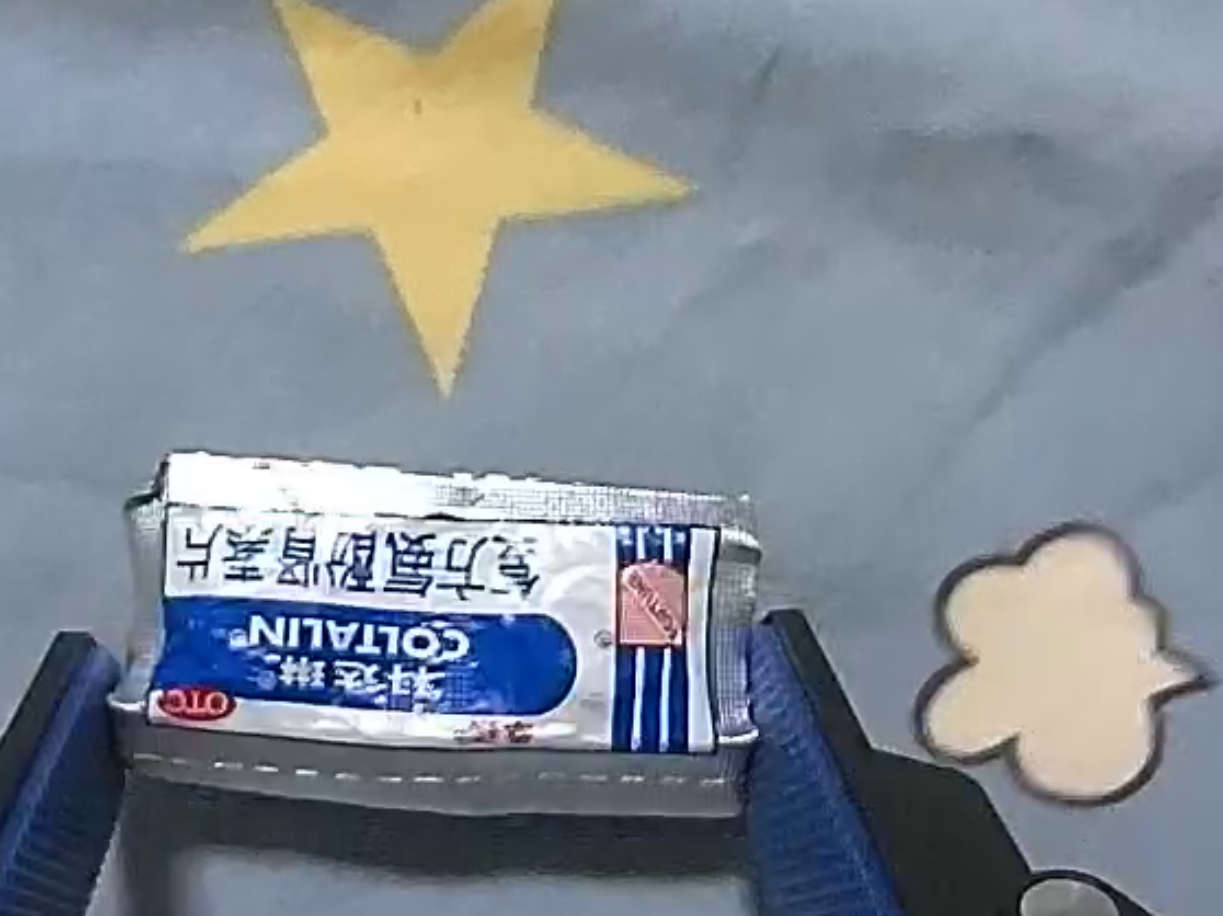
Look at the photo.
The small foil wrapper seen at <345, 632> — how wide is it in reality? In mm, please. 29 millimetres
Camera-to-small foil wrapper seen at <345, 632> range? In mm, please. 114 millimetres
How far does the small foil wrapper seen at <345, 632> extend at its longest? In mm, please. 54 millimetres
